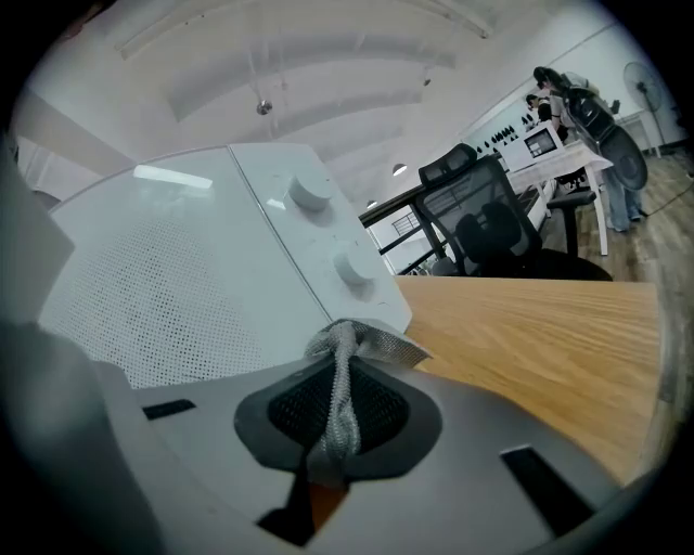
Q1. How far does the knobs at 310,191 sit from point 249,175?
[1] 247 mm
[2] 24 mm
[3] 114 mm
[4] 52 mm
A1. 4

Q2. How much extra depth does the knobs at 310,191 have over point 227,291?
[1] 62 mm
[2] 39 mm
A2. 2

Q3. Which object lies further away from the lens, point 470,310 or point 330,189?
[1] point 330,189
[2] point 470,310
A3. 2

